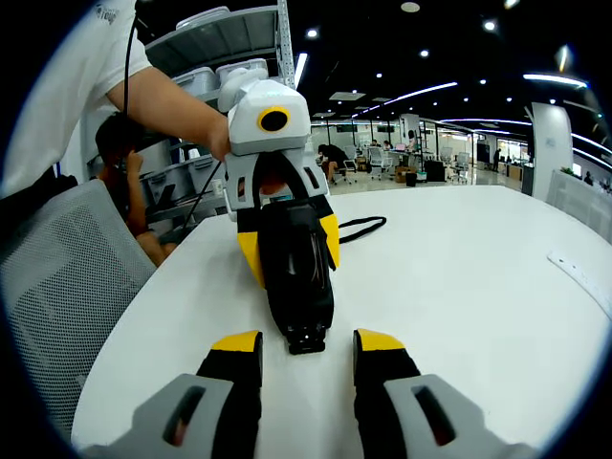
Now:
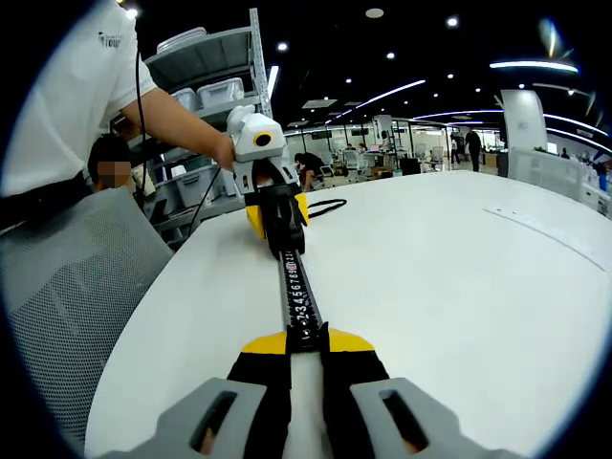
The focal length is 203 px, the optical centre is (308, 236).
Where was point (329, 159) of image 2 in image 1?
[353, 153]
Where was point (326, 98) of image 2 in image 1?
[355, 91]
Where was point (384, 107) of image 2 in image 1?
[413, 106]
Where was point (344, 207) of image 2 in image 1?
[384, 229]
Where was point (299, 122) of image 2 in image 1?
[325, 114]
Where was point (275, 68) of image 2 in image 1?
[304, 55]
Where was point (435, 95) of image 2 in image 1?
[465, 99]
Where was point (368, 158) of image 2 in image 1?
[393, 156]
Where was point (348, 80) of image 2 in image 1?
[378, 75]
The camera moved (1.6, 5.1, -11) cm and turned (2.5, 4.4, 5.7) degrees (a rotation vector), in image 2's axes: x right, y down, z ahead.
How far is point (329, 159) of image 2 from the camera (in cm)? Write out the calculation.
In image 1: (353, 153)
Lens distortion: too large to triangulate
Estimated depth ≈ 519.5 cm
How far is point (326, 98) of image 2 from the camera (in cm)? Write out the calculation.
In image 1: (355, 91)
Lens distortion: too large to triangulate
Estimated depth ≈ 439.1 cm
